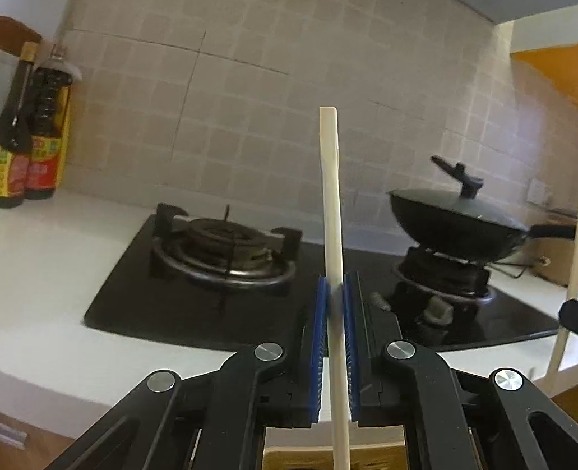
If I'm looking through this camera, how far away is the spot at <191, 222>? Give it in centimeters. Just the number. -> 51.1
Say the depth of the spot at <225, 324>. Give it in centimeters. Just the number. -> 34.0
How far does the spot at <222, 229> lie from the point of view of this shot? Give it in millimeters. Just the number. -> 535
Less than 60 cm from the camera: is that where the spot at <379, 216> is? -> no
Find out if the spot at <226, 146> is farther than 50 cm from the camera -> yes
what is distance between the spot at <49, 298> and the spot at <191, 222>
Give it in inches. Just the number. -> 10.3
